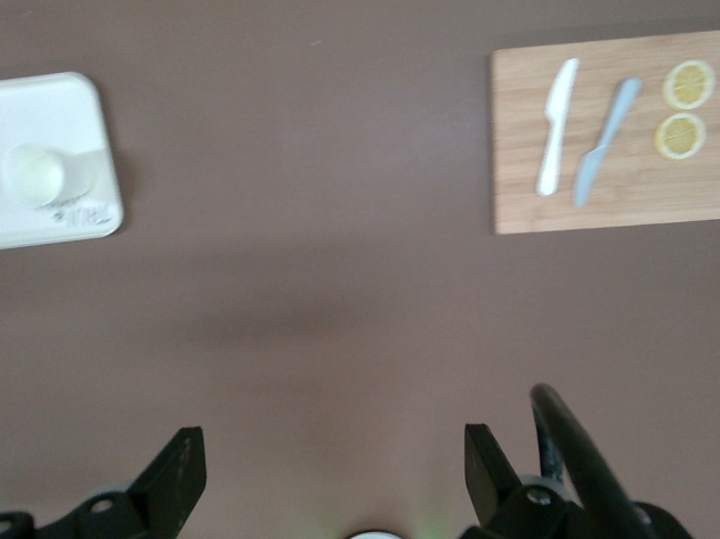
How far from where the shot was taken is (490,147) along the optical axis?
0.594 m

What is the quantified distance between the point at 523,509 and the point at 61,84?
73.2 centimetres

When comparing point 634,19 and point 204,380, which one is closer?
point 634,19

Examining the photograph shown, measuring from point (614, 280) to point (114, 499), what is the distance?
66.7 centimetres

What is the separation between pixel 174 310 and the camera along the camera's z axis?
657 mm

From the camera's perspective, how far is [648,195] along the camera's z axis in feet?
1.932

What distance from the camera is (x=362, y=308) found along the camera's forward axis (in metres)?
0.645

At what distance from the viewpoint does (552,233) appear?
0.612 m

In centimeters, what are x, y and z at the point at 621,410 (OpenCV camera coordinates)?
(39.6, 21.4, 65.9)

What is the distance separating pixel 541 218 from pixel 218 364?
515mm

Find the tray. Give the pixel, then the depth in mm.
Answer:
(64, 108), 603 mm

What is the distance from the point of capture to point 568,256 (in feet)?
2.027

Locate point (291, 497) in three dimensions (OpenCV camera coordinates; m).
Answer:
(-0.111, 0.370, 0.711)

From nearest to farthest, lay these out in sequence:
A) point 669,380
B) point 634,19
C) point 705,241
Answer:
1. point 634,19
2. point 705,241
3. point 669,380

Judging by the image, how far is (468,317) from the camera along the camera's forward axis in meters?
0.641

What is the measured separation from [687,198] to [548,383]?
0.319 meters

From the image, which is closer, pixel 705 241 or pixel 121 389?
pixel 705 241

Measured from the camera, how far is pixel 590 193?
0.590 meters
